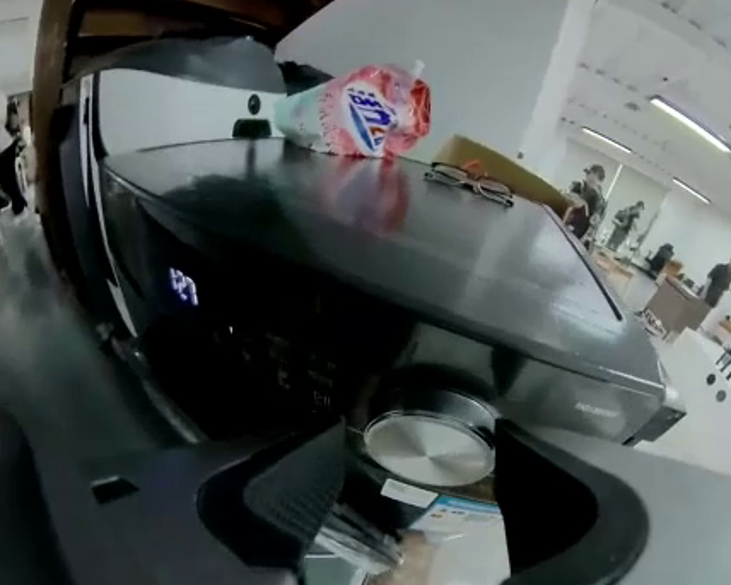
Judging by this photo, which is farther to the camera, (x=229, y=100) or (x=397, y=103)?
(x=229, y=100)

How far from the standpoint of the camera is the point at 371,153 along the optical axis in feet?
1.47

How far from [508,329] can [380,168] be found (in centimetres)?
33.4

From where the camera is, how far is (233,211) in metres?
0.15

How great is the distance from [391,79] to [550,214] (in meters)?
0.37

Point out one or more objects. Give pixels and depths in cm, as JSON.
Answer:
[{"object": "dial", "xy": [429, 447], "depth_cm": 10.1}]

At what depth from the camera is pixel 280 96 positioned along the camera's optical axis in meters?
0.66

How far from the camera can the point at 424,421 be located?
0.10 meters

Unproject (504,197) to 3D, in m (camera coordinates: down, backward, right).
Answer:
(-0.152, -0.352, 0.213)

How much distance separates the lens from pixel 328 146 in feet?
1.33

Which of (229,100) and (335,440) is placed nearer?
(335,440)

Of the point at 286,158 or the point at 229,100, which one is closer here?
the point at 286,158

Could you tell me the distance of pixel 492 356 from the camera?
9.1cm

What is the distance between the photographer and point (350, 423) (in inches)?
5.79

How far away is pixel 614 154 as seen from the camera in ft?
10.89

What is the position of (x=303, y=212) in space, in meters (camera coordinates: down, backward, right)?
(-0.047, -0.154, -0.038)

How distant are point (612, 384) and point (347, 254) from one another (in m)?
0.13

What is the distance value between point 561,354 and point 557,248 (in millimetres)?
151
